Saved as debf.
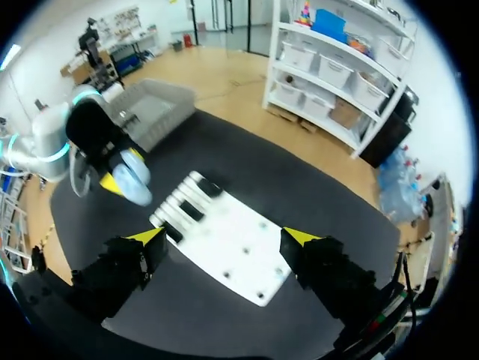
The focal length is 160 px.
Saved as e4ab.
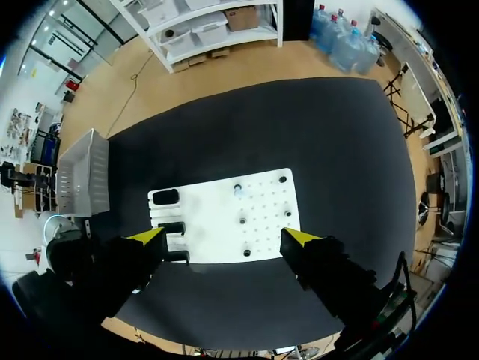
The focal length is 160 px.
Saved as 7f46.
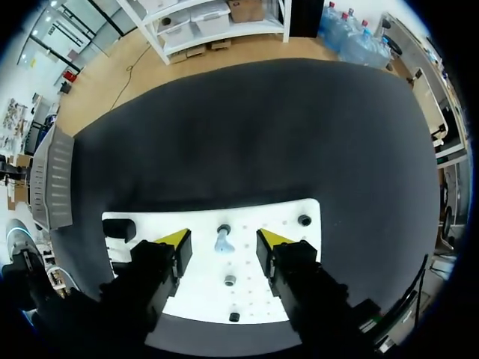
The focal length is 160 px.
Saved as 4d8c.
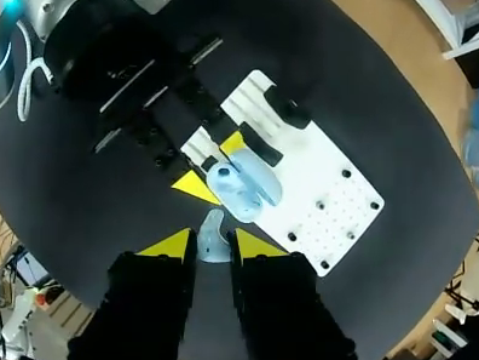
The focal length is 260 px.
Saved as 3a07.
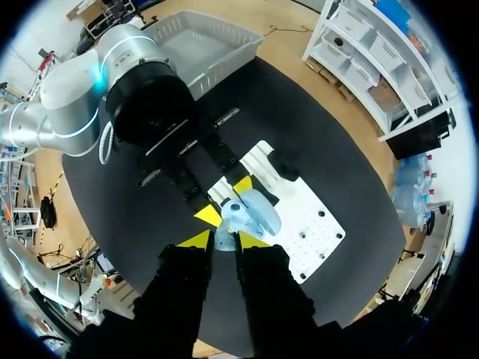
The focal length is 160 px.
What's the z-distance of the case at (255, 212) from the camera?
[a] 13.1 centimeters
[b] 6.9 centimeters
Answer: [a]
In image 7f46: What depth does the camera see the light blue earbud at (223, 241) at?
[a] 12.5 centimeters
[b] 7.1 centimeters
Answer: [a]
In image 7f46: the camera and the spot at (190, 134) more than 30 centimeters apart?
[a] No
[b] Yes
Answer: [a]
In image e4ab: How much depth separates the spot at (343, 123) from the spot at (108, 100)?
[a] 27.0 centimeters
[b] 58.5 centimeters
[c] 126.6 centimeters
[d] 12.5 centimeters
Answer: [c]
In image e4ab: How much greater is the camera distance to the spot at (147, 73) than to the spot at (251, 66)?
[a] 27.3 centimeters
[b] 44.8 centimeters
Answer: [a]
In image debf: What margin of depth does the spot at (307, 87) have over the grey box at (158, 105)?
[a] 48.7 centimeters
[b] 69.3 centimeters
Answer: [b]
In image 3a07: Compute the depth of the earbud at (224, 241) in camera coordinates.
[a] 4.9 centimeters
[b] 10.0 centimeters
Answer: [b]
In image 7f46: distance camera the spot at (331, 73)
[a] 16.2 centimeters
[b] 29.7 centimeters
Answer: [a]
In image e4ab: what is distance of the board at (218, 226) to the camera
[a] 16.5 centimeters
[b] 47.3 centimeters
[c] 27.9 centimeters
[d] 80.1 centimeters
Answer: [c]
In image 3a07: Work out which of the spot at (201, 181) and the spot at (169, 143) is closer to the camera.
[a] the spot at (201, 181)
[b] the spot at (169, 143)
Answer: [b]
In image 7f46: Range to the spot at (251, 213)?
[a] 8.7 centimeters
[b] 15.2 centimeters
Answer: [b]
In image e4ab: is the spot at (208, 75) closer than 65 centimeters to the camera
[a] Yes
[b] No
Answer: [b]
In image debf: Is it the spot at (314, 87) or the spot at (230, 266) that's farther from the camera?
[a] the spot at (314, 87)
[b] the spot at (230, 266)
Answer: [a]
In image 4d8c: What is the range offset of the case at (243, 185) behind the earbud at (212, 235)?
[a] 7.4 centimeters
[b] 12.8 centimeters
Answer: [a]
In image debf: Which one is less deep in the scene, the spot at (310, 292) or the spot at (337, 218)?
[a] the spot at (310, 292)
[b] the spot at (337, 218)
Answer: [a]
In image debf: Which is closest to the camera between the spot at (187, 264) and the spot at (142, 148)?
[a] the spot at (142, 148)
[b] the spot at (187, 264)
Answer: [b]
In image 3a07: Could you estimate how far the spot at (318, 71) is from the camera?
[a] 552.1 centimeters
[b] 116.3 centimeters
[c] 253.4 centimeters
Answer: [b]
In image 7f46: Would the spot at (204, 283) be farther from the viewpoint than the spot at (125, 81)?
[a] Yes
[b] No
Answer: [b]
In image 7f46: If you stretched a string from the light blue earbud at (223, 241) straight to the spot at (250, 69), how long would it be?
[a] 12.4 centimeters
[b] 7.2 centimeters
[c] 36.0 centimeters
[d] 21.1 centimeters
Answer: [d]
